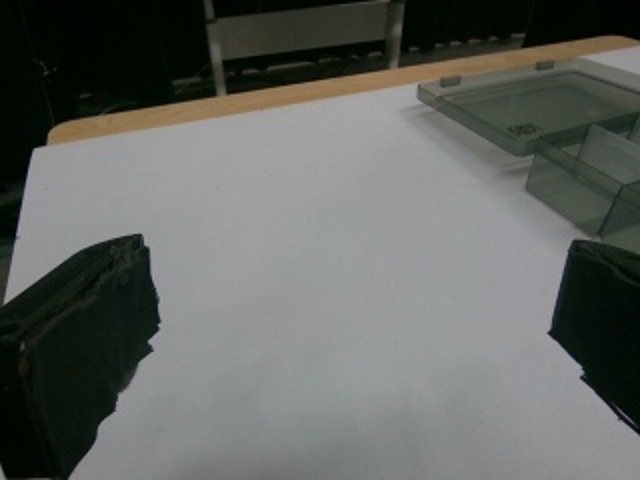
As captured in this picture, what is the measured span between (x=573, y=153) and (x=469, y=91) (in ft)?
0.423

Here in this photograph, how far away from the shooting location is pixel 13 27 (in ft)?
3.714

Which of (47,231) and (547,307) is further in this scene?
(47,231)

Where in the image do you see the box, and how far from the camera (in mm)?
(631, 169), 285 mm

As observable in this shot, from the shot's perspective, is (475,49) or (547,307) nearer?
(547,307)

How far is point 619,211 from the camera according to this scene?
24.9cm

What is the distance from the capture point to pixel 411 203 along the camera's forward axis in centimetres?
30.1

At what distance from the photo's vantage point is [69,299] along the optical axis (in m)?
0.065

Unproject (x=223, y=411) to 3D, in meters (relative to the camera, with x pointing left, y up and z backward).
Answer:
(0.042, -0.074, -0.187)

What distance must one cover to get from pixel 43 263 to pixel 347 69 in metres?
2.058

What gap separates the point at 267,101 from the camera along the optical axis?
477 millimetres

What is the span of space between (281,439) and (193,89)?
1.865 meters

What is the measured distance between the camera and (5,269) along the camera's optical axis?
1155 mm

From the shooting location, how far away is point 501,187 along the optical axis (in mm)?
317

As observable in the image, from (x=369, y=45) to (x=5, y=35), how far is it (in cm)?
156.5

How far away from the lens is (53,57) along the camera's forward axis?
1.619 meters

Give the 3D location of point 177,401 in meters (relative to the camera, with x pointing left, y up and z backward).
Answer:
(0.064, -0.072, -0.191)

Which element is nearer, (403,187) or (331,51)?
(403,187)
